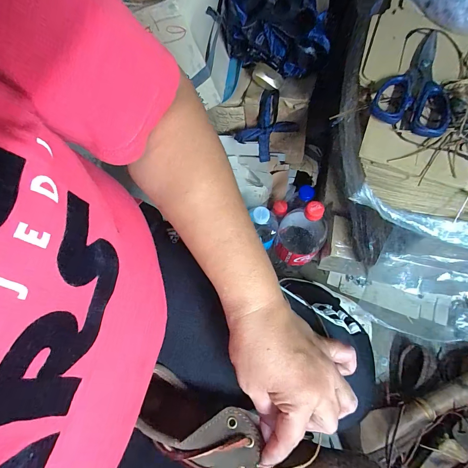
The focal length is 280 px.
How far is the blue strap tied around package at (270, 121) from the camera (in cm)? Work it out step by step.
Edges: (278, 90), (234, 140)
True size parallel to the image plane ≈ 11.7 cm
Size in the image = sqrt((278 - 234)^2 + (140 - 90)^2) = 67 px
Depth = focal length * true size / size in the image = 280 * 11.7 / 67 = 48.9 cm
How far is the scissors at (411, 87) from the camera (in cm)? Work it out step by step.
Edges: (430, 30), (430, 138)
True size parallel to the image plane ≈ 12.9 cm
Size in the image = 138 - 30 = 108 px
Depth = focal length * true size / size in the image = 280 * 12.9 / 108 = 33.4 cm
